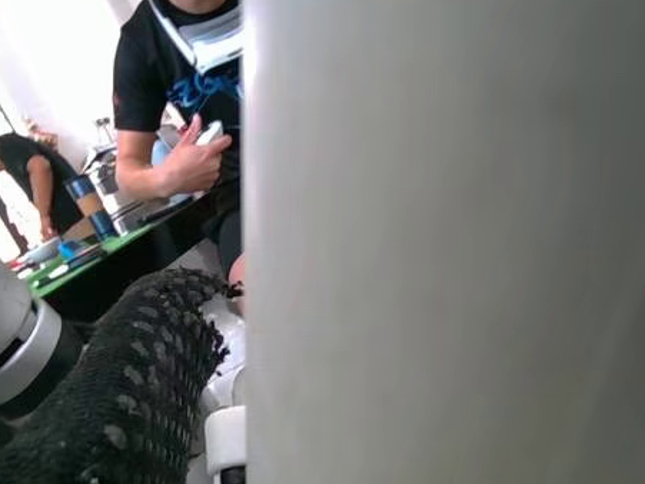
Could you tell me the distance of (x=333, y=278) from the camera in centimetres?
4.5

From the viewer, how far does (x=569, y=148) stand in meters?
0.04

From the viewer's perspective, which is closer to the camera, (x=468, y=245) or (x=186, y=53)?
(x=468, y=245)

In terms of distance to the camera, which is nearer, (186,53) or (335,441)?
(335,441)

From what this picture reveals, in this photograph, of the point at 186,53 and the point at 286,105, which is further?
the point at 186,53

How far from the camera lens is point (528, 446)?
0.04 m

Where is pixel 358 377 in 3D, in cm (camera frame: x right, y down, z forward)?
(0.3, 1.1, 4.7)

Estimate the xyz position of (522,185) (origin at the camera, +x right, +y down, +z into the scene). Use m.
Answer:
(0.013, -0.004, 0.038)

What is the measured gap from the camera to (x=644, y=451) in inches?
1.82

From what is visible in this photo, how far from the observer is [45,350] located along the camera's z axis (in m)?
0.30

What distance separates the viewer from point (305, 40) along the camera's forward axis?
1.53 inches

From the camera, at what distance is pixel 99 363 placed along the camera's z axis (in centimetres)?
6.8

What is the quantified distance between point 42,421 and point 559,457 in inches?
2.08

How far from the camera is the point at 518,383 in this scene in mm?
43

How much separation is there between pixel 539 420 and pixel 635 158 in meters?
0.02

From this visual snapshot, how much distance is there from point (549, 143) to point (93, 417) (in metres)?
0.05

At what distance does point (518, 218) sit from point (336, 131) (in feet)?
0.04

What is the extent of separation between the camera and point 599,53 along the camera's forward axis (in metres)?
0.04

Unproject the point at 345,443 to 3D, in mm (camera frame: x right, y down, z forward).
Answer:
(2, 17, 49)
